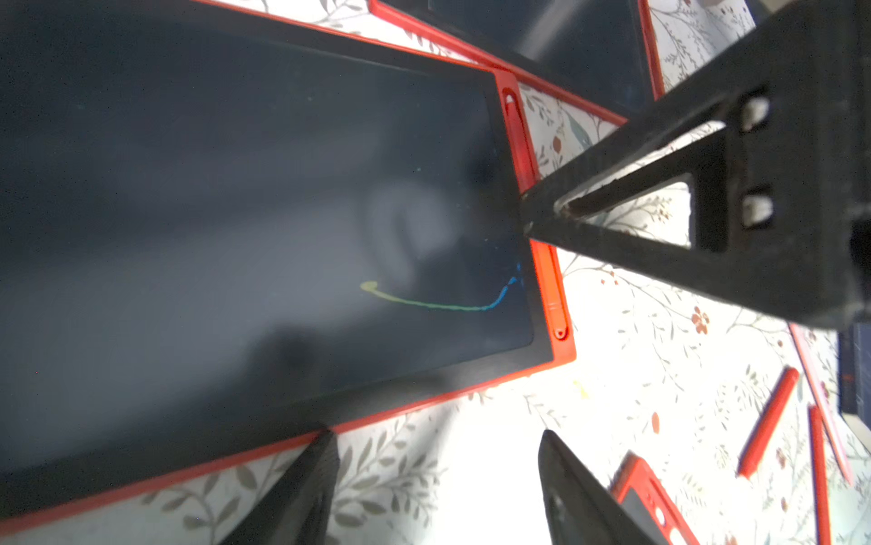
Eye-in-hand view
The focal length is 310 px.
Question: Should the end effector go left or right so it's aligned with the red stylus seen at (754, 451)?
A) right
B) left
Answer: A

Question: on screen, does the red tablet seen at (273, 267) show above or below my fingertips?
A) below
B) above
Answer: B

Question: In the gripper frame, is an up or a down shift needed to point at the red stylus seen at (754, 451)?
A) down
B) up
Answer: A

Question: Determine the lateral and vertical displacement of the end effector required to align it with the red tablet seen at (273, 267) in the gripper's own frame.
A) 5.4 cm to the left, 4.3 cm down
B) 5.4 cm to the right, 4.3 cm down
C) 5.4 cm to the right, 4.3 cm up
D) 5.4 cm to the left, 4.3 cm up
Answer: D

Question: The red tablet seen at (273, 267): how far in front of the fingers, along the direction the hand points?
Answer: 2.9 cm

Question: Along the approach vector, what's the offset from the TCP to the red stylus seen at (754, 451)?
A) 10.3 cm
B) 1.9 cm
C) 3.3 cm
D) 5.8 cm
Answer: D

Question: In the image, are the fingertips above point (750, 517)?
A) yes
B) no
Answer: A

